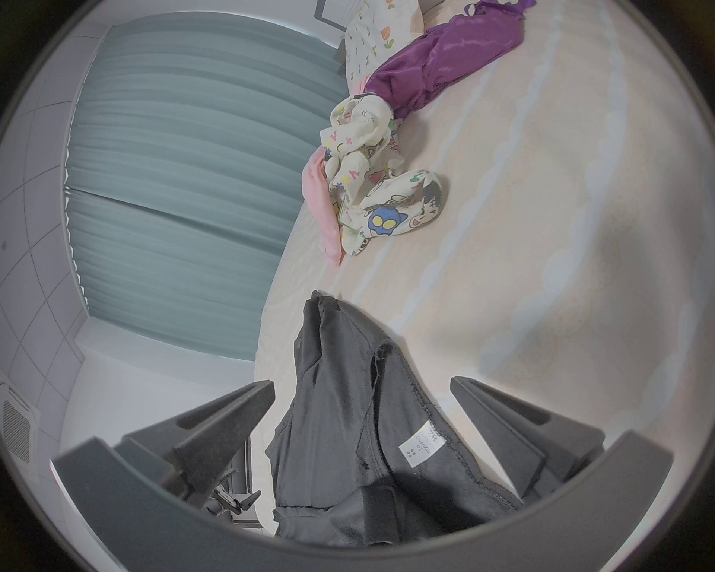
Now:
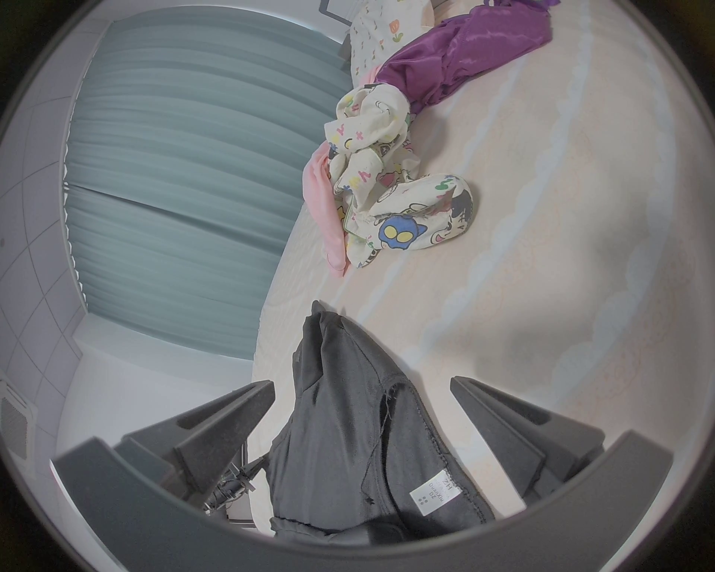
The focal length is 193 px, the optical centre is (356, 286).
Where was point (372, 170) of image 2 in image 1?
[360, 169]
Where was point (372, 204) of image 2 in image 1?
[362, 199]
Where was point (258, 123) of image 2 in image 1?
[256, 127]
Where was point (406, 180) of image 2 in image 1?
[390, 177]
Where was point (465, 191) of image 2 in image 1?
[433, 182]
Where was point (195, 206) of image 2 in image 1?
[195, 209]
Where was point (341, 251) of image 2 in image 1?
[337, 241]
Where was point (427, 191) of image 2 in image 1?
[404, 184]
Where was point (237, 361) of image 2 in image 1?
[238, 362]
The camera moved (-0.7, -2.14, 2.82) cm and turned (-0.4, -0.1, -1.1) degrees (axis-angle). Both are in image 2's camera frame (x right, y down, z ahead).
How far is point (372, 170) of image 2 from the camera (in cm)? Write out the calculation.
Match in image 1: (360, 169)
Lens distortion: too large to triangulate
Depth ≈ 15.6 cm
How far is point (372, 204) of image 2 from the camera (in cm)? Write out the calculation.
Match in image 1: (362, 199)
Lens distortion: small
Corrected for the turn = (362, 199) rotated by (0.4, 0.1, 1.1) degrees = (364, 198)
Shift in x = 364 - 372 = -8 px, too small to triangulate
Depth ≈ 18.7 cm
